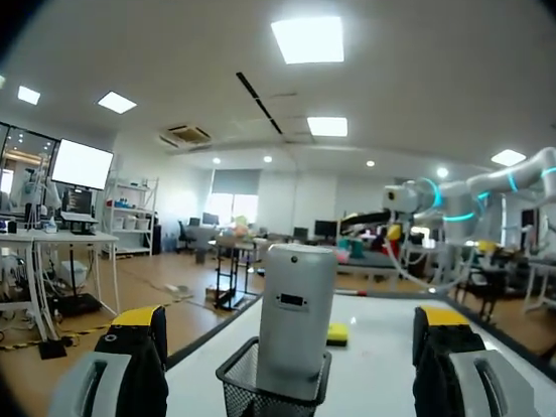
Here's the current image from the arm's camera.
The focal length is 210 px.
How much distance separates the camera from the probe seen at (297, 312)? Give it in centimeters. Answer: 11.9 centimeters
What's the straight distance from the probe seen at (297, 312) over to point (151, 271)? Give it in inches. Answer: 149.4 inches
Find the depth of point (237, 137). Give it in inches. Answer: 160.9 inches
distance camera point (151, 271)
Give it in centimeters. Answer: 306.6 centimeters
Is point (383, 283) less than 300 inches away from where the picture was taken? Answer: yes
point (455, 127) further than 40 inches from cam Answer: yes
